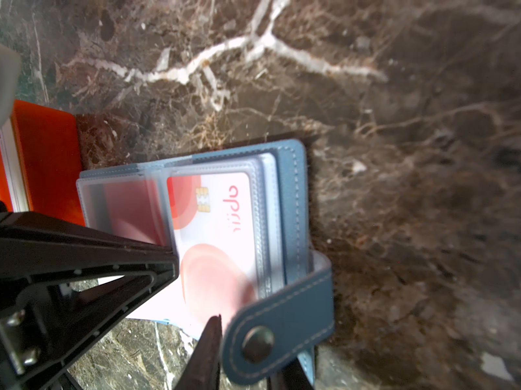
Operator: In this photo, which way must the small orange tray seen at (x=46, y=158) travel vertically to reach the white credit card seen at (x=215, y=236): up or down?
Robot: down
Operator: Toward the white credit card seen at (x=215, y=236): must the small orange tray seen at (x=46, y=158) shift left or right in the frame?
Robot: right
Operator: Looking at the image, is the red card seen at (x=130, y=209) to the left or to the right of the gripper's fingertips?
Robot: left
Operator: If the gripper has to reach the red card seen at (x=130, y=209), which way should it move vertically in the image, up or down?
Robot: up
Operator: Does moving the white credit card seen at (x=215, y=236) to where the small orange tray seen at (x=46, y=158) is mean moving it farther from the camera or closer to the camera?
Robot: farther
